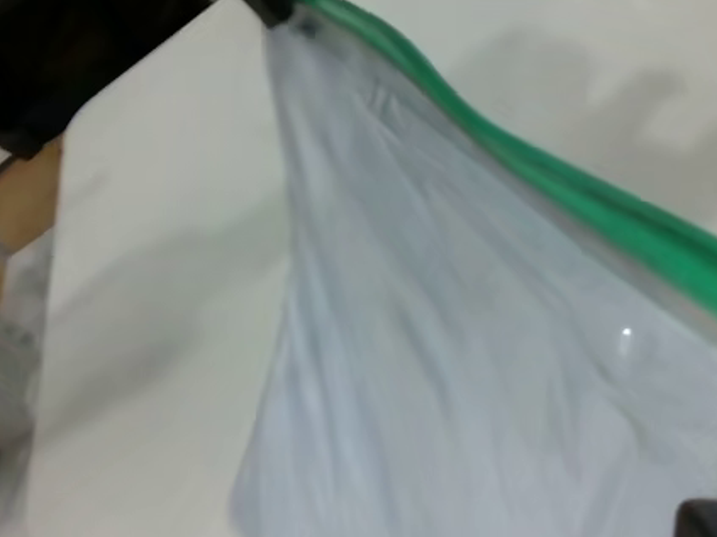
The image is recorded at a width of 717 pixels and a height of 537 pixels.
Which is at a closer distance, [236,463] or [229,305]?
[236,463]

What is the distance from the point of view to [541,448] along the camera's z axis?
340 mm

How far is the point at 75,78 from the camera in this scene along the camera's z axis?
2080 mm

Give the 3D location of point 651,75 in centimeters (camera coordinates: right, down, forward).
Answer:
(12.0, -7.9, 42.5)

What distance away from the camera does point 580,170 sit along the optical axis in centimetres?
39.9

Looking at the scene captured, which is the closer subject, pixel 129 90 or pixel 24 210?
pixel 129 90

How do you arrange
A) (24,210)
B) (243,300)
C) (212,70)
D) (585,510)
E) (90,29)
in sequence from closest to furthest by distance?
(585,510) → (243,300) → (212,70) → (90,29) → (24,210)

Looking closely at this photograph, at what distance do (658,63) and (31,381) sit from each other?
1030 mm

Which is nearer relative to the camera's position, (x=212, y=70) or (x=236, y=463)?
(x=236, y=463)

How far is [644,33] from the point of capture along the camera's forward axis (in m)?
0.443

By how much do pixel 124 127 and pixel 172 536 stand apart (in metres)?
0.360

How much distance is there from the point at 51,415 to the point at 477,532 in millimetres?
295

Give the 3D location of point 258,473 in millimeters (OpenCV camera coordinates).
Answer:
(-42, 86, 430)

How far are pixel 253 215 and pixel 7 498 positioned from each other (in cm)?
71.5

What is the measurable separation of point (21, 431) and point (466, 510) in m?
0.970

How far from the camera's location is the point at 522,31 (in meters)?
0.497

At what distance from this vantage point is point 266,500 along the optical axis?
1.375 feet

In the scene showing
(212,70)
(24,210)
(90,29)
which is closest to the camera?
(212,70)

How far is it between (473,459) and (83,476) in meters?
0.231

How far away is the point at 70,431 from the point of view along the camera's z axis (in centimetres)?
53.7

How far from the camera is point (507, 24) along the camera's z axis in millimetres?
508

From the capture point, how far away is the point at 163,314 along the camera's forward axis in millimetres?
548

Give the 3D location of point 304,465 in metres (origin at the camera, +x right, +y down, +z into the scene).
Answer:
(-0.022, 0.080, 0.418)
